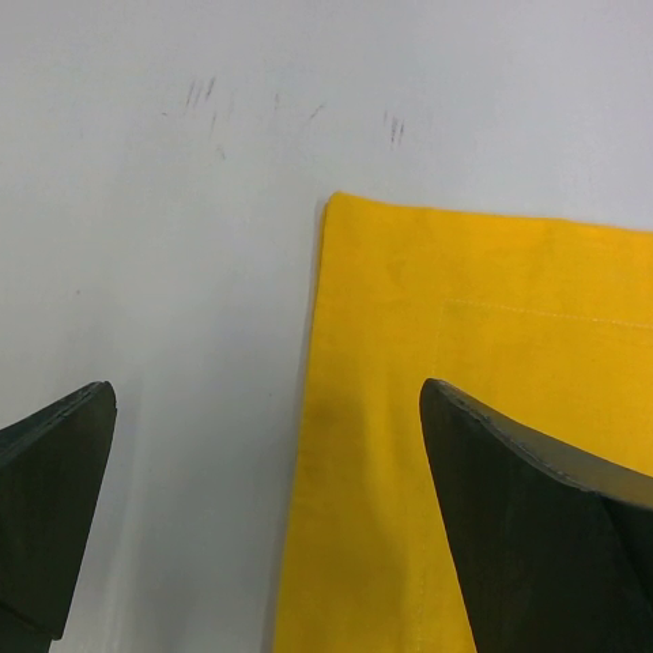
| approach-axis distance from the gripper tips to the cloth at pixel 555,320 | 2.0 inches |
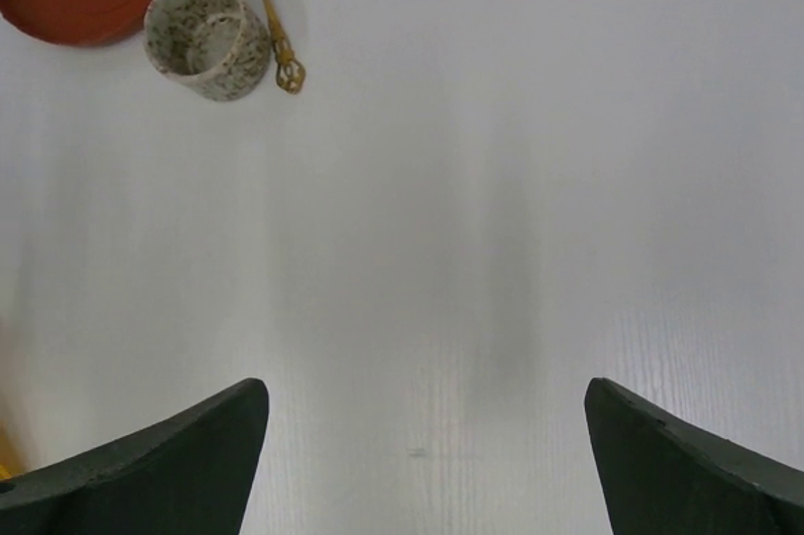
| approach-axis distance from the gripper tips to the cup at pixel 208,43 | 11.7 inches |
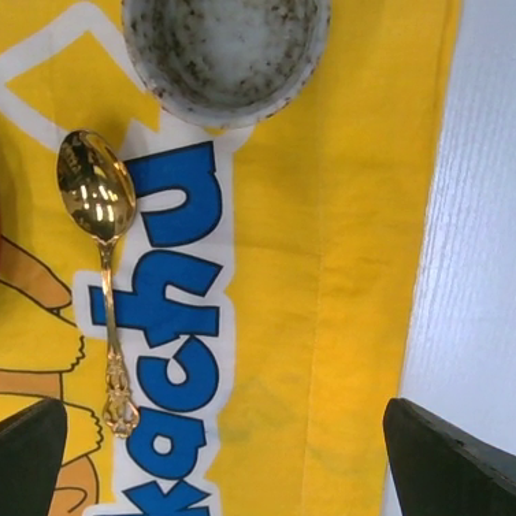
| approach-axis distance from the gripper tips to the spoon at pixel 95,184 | 4.5 inches |
